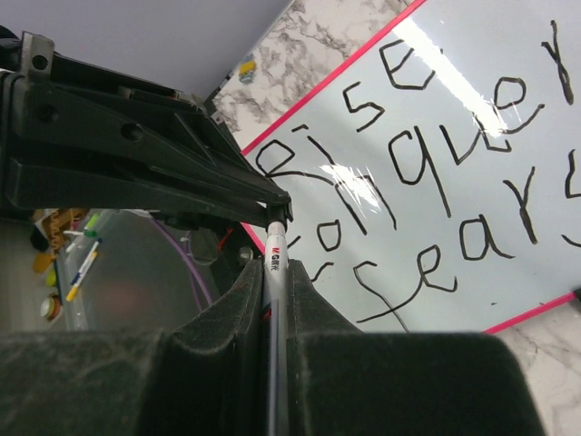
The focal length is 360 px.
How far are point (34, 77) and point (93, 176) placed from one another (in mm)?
46

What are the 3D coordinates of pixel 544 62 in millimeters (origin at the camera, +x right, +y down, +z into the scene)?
(191, -120, 268)

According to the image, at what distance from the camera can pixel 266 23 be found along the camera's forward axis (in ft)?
2.194

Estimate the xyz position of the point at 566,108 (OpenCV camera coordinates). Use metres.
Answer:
(0.210, -0.086, 0.270)

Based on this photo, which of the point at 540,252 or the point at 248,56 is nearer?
the point at 540,252

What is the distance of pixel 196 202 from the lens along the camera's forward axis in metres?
0.180

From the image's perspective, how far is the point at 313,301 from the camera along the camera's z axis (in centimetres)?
9.7

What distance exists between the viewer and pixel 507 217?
0.300 metres

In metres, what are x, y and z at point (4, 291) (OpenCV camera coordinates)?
(-1.879, 0.462, 2.290)

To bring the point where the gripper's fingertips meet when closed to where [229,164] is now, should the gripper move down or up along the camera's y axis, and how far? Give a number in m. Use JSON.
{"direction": "up", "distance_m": 0.050}

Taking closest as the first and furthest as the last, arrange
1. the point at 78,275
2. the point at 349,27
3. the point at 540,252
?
the point at 540,252
the point at 349,27
the point at 78,275

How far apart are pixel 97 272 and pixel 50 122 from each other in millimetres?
758

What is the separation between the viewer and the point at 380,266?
344 millimetres

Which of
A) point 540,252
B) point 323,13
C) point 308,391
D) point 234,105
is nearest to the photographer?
point 308,391

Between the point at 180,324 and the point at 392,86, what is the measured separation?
0.507 metres

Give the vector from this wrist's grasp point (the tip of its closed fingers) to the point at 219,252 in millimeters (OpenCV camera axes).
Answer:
(-115, 35, 438)

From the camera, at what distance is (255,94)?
620mm

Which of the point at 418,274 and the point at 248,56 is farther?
the point at 248,56

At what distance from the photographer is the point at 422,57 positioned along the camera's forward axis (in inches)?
11.53

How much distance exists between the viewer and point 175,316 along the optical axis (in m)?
0.620

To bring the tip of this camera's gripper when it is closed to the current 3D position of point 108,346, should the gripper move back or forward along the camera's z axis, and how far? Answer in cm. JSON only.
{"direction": "back", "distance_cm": 11.5}

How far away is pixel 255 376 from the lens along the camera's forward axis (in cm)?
6.9

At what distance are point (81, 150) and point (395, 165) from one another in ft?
0.806

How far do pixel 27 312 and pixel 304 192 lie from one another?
8.933ft

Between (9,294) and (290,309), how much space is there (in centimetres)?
291.9

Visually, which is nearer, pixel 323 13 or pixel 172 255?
pixel 323 13

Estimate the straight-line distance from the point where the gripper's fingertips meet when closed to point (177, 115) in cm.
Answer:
10.7
